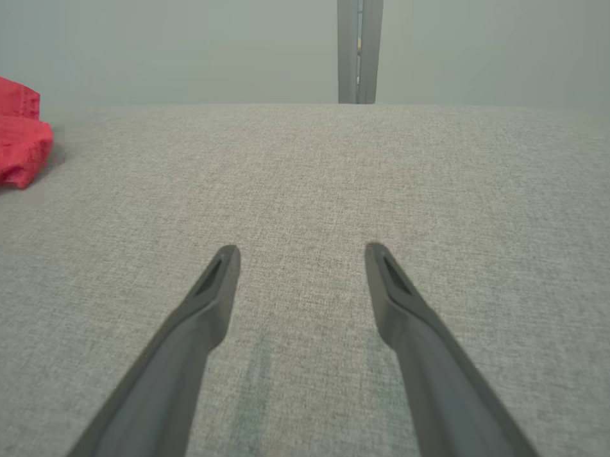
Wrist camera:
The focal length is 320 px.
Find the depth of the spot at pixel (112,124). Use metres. Looks like 0.330 m.
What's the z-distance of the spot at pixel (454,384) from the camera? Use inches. Maybe 2.5 in.
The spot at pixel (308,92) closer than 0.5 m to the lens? No.
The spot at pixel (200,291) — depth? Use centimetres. I'd say 8.6 cm.
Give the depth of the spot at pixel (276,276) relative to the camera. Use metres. About 0.159 m.
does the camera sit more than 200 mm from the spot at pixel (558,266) No.
